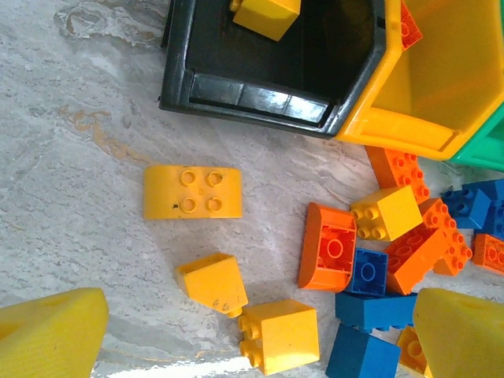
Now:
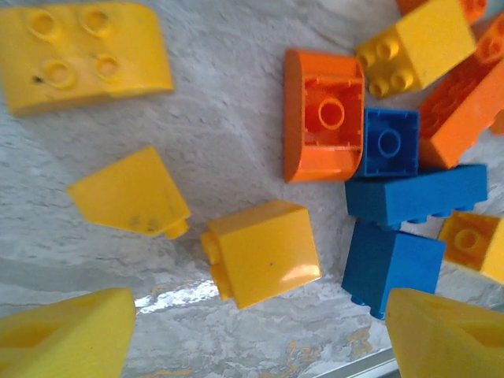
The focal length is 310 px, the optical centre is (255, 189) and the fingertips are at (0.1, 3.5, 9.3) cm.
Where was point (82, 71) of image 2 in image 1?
[200, 204]
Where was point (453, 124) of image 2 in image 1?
[408, 265]
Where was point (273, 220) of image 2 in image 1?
[294, 314]
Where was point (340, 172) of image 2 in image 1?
[335, 287]
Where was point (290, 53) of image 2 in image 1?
[313, 205]
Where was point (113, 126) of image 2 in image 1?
[199, 234]
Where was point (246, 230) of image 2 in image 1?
[277, 318]
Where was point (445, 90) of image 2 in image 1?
[404, 240]
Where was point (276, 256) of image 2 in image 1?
[294, 340]
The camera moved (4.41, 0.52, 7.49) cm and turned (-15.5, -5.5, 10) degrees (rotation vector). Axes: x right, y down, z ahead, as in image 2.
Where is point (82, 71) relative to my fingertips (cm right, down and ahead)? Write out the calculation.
Match in image 1: (200, 204)
Lens distortion: small
With the camera's turn undone = (200, 204) rotated by (15.5, 5.5, -10) degrees = (226, 127)
Shift in x = 226 - 82 = 144 px
Pixels from centre = 226 - 255 = -29 px
Depth = (focal length * move right - pixels from centre * move ahead) / shift = (310 * 4.41 - (-29) * 7.49) / 144 = (1367.1 - (-217.21)) / 144 = 1584.31 / 144 = 11.0 cm
Right of the camera = (x - centre x) * depth / focal length = (82 - 255) * 11.0 / 310 = -6.1 cm
Down from the camera = (y - centre y) * depth / focal length = (71 - 189) * 11.0 / 310 = -4.2 cm
Offset = (right, down, depth) - fingertips = (-6.1, -4.2, 11.0) - (0.1, 3.5, 9.3) = (-6.2, -7.7, 1.7) cm
Would the fingertips close on that exact spot? no
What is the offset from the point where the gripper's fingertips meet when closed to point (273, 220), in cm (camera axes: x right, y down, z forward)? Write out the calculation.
Match in image 1: (294, 314)
Lens distortion: small
With the camera's turn undone = (294, 314) rotated by (15.5, 5.5, -10) degrees = (334, 215)
Shift in x = 334 - 273 = 61 px
Pixels from centre = 334 - 255 = 79 px
Depth = (focal length * move right - pixels from centre * move ahead) / shift = (310 * 4.41 - 79 * 7.49) / 61 = (1367.1 - 591.71) / 61 = 775.39 / 61 = 12.7 cm
Right of the camera = (x - centre x) * depth / focal length = (273 - 255) * 12.7 / 310 = 0.7 cm
Down from the camera = (y - centre y) * depth / focal length = (220 - 189) * 12.7 / 310 = 1.3 cm
Offset = (right, down, depth) - fingertips = (0.7, 1.3, 12.7) - (0.1, 3.5, 9.3) = (0.6, -2.2, 3.4) cm
Would the fingertips close on that exact spot? no
